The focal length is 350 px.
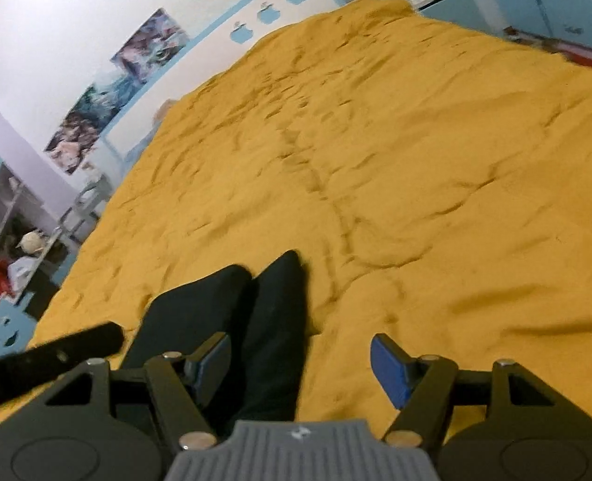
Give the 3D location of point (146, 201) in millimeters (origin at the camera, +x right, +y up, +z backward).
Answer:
(-549, 147, -1200)

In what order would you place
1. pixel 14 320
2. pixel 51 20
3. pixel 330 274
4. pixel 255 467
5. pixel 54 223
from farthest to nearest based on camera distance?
pixel 54 223, pixel 14 320, pixel 51 20, pixel 330 274, pixel 255 467

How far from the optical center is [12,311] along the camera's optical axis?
67.72 inches

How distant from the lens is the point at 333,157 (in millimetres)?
429

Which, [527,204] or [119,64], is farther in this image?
[119,64]

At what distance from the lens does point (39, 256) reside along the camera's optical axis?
196.5 cm

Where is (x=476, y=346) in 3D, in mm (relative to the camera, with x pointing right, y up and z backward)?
(89, -51, -151)

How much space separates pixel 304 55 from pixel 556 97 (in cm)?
104.2

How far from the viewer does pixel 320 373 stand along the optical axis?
8.12 inches

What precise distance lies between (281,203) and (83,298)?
0.83 m

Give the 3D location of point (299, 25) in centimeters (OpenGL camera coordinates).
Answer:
(1.1, 86.0, -120.7)

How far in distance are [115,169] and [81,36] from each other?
95.2 cm

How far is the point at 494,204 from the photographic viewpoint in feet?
0.67

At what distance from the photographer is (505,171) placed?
21.6cm

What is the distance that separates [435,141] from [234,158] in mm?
540

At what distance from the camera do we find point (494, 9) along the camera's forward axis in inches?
57.01

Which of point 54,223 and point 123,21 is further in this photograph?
point 54,223

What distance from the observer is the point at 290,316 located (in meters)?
0.25

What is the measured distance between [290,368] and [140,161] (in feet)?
4.76

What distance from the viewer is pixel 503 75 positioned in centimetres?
31.0

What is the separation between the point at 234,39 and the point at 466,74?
159.3 centimetres

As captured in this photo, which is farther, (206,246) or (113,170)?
(113,170)

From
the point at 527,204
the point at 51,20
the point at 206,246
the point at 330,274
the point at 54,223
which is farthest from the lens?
the point at 54,223
